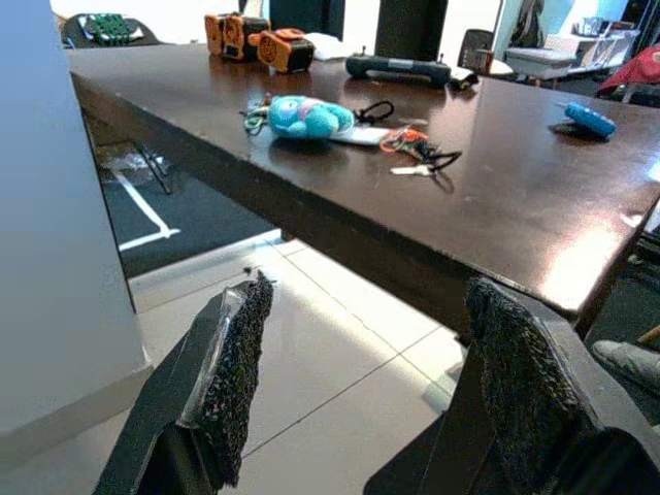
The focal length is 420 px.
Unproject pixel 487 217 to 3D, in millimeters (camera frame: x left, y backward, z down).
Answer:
(-108, -288, -18)

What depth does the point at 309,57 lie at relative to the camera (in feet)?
2.359

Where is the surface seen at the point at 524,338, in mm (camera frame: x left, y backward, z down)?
(-39, -83, 19)

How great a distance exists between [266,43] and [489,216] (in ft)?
1.871

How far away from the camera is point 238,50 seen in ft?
2.436

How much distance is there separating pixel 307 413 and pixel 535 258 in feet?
3.040

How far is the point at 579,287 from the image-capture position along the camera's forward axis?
0.223 meters

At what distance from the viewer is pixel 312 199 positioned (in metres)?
0.314

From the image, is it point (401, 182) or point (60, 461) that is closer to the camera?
point (401, 182)

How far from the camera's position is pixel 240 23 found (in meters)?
0.725

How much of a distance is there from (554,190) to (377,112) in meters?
0.236

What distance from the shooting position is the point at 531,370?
3.13 inches

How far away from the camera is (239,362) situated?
0.271 ft

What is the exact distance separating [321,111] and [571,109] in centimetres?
31.4

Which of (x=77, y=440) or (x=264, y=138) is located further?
(x=77, y=440)

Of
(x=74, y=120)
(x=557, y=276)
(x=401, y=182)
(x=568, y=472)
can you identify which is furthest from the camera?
(x=74, y=120)

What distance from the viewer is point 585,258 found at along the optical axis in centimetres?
24.8

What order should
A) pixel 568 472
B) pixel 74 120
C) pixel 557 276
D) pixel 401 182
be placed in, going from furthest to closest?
pixel 74 120
pixel 401 182
pixel 557 276
pixel 568 472

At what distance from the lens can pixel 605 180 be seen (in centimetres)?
36.3

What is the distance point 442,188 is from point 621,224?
12.4 cm

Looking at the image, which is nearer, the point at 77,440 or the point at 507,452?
the point at 507,452

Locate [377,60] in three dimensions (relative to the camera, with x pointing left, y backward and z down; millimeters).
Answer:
(-79, -697, -304)

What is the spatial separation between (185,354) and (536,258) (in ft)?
0.732
